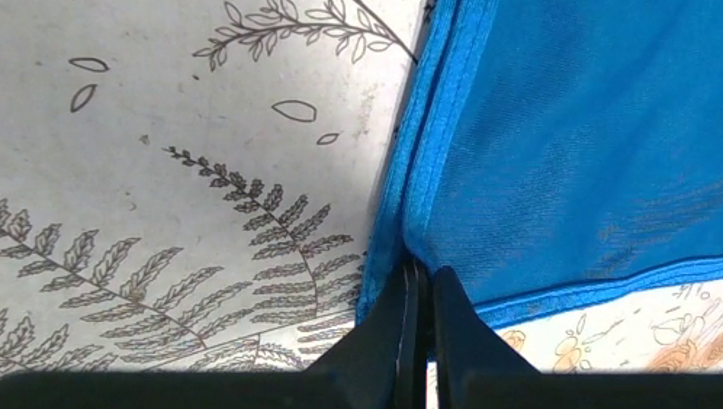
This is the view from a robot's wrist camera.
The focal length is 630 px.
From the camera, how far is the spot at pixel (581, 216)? 169 millimetres
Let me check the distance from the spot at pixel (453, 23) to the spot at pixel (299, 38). 30 millimetres
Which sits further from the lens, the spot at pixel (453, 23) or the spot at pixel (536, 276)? the spot at pixel (536, 276)
